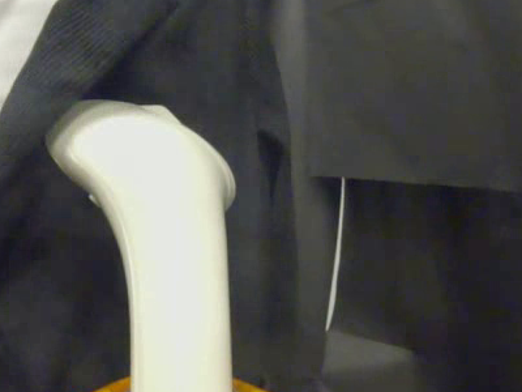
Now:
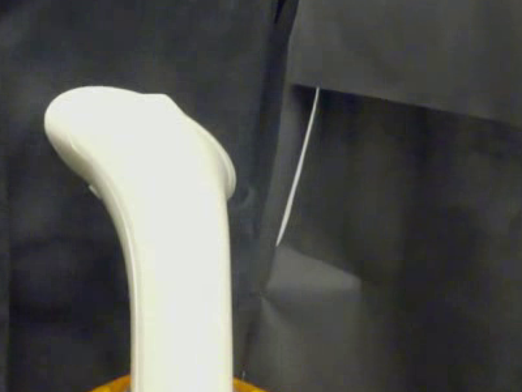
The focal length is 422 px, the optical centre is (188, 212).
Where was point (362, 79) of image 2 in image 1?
[383, 162]
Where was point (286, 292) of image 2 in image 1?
[340, 373]
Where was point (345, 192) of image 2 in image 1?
[386, 270]
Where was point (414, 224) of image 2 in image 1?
[455, 295]
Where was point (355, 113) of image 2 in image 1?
[383, 189]
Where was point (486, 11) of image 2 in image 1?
[491, 67]
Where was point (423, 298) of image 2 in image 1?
[472, 364]
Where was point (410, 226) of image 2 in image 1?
[452, 298]
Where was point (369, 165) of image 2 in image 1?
[405, 241]
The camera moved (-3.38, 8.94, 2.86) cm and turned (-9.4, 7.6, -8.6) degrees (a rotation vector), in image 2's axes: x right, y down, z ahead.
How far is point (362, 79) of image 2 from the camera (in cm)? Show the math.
Match in image 1: (383, 162)
Lens distortion: too large to triangulate
Depth ≈ 60.5 cm
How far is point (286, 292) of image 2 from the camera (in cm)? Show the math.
Match in image 1: (340, 373)
Lens distortion: too large to triangulate
Depth ≈ 84.1 cm
